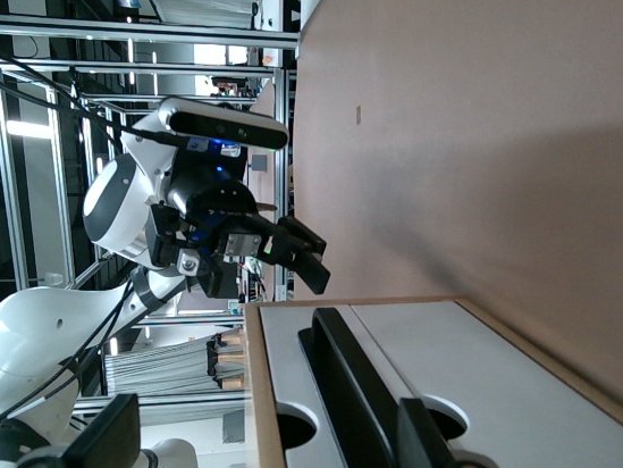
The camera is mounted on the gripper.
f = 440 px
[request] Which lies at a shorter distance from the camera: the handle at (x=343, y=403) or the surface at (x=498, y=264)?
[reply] the handle at (x=343, y=403)
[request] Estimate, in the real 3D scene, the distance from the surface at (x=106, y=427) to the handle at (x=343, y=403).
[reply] approximately 12.6cm
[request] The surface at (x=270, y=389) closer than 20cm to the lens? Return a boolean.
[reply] false
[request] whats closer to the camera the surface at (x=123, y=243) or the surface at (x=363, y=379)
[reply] the surface at (x=363, y=379)
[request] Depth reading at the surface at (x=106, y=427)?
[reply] approximately 12.3cm
